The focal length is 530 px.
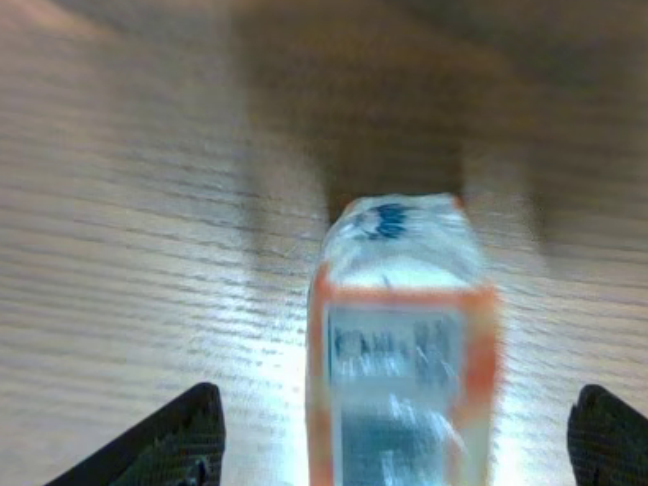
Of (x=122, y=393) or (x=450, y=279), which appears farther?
(x=122, y=393)

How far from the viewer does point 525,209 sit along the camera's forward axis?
4.46 inches

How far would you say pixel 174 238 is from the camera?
0.416 feet

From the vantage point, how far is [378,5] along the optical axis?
10.5 centimetres

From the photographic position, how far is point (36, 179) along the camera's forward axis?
0.13m

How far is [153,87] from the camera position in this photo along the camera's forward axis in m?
0.12

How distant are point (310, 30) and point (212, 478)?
8.9cm

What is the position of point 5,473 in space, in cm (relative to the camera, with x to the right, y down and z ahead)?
(-8.3, 6.1, 15.3)

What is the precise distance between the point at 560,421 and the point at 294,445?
68mm

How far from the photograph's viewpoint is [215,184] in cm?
12.1

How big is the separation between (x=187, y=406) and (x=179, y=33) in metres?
0.07

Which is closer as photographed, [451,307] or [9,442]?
[451,307]

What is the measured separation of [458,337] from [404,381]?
0.033 feet

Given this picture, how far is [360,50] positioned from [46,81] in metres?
0.07

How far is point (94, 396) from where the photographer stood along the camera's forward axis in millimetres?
143

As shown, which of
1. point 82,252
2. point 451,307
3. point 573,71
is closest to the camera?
point 451,307

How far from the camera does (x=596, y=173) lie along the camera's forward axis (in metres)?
0.11

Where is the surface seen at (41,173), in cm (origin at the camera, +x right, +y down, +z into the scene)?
(-6.2, -1.6, 12.6)

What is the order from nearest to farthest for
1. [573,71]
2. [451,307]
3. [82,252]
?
[451,307] < [573,71] < [82,252]

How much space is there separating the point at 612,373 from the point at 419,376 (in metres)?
0.07

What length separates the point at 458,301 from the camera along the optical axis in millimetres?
76

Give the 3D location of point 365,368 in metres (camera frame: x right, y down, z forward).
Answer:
(0.006, 0.018, 0.077)

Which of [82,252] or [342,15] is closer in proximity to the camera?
[342,15]
